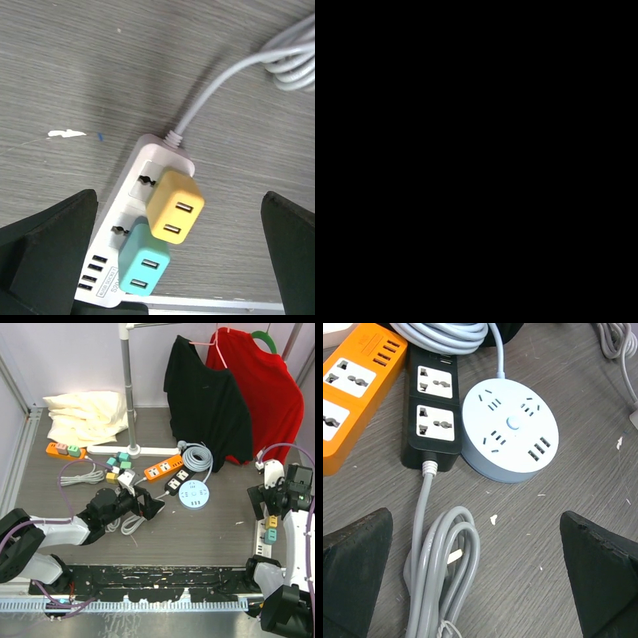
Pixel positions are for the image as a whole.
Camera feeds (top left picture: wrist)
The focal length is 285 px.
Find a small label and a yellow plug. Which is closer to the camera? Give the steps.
Small label: pixel (104, 288), depth ≈ 25.1 cm
Yellow plug: pixel (176, 209), depth ≈ 19.0 cm
Compare the depths: 19.0 < 25.1
Answer: yellow plug
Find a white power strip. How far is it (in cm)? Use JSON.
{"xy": [155, 155], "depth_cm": 22.2}
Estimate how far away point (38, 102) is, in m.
0.221
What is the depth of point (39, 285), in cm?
9.0
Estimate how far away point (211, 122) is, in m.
0.256
